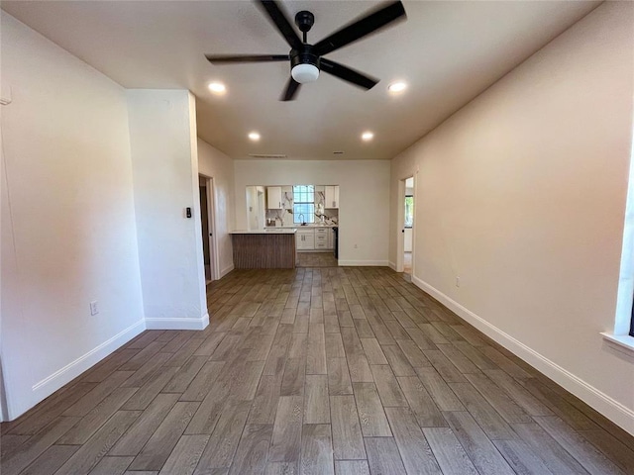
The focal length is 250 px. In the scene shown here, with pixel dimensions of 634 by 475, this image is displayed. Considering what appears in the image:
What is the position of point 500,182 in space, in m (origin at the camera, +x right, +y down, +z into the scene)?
(1.77, -0.53, 2.44)

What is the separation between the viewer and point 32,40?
5.75 ft

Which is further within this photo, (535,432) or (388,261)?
(388,261)

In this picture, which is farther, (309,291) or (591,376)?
(309,291)

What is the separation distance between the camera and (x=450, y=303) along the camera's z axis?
11.1 feet

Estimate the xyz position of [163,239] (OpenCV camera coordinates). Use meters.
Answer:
(-1.69, 0.03, 2.79)

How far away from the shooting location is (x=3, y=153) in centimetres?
159

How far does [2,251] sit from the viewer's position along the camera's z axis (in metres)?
1.57

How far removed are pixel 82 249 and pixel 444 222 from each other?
4051 millimetres

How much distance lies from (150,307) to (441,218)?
392cm

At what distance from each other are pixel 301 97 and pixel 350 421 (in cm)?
291

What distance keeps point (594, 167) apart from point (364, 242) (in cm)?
464

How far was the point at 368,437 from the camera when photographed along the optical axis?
1.46m

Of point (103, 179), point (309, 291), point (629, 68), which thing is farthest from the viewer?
point (309, 291)

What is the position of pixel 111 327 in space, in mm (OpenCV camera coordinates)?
(-1964, 857, 2418)

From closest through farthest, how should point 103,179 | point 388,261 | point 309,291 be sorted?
point 103,179, point 309,291, point 388,261

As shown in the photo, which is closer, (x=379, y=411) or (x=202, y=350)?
(x=379, y=411)

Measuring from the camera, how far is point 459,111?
310 cm

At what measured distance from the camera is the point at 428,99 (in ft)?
9.20

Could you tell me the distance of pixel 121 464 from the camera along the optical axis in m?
1.31

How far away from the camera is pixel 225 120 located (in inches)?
135

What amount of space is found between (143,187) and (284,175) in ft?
11.7

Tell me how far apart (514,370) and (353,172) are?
15.8 feet
